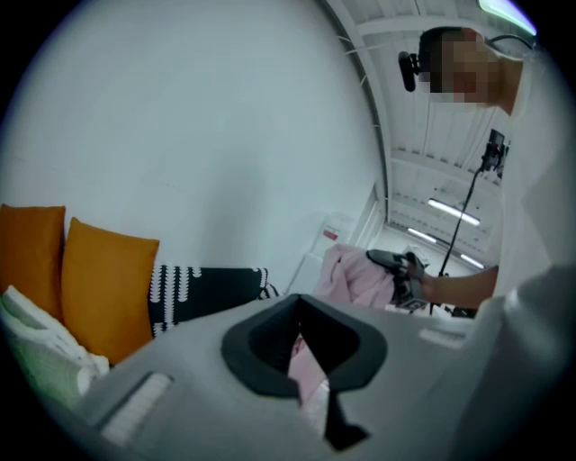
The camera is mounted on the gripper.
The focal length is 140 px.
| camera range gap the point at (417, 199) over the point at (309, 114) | 218.3 cm. |
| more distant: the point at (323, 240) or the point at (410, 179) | The point at (410, 179). |
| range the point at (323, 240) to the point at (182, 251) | 120.4 cm. |
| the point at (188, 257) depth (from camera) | 62.4 cm. |
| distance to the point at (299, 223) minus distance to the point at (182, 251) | 60.4 cm. |
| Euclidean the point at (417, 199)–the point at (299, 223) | 395.5 cm. |
